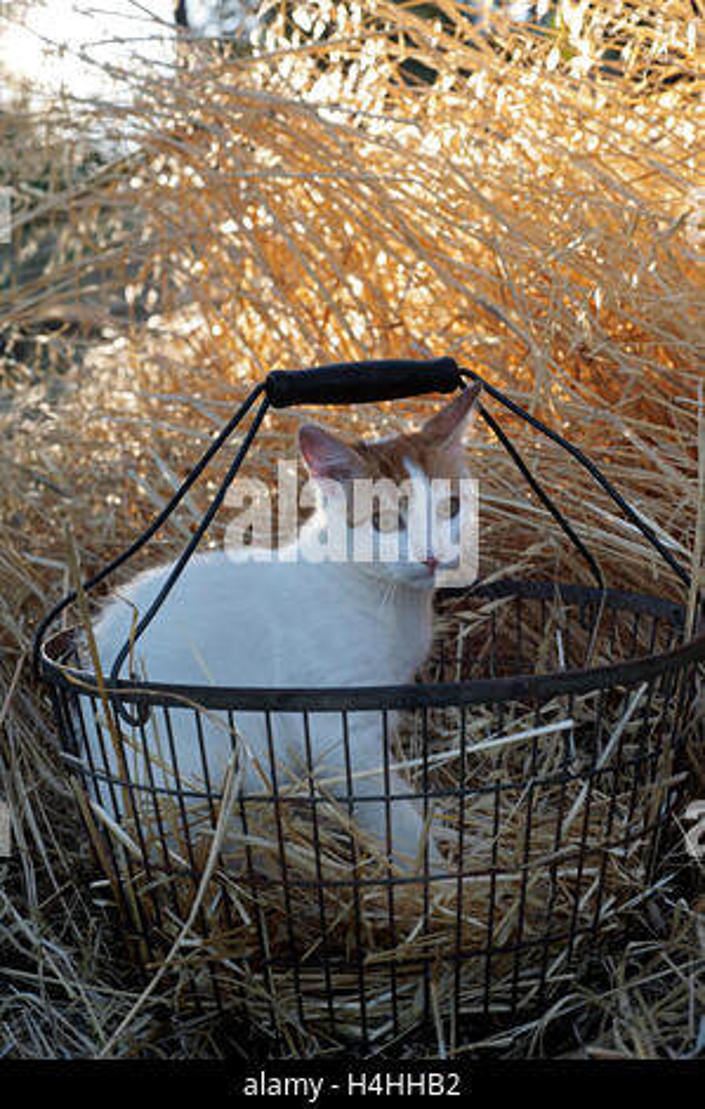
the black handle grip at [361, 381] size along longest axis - 10.4 centimetres
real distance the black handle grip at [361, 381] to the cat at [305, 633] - 17.5 centimetres
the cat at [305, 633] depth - 91.2 centimetres
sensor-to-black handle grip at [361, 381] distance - 81.6 centimetres
